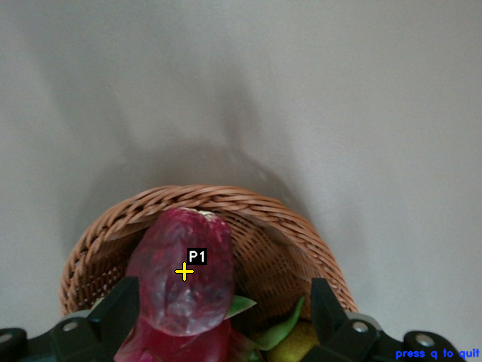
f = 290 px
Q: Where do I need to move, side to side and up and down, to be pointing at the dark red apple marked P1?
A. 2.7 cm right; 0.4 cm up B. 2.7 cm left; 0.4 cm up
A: B
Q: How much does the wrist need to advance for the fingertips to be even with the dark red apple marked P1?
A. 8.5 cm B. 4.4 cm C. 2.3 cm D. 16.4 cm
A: C
